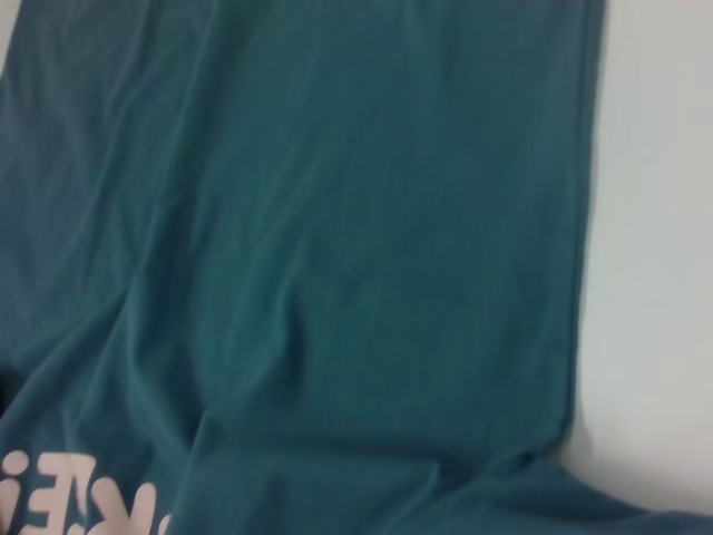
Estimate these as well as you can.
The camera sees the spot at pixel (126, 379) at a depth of 377 mm.
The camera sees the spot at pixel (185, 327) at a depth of 379 mm.
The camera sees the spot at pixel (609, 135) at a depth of 310 mm.
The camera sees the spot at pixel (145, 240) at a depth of 429 mm.
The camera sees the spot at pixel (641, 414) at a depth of 261 mm.
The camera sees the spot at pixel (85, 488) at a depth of 353 mm.
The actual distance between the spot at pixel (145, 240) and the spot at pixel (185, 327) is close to 81 mm.
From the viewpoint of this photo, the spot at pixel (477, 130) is 337 mm away.
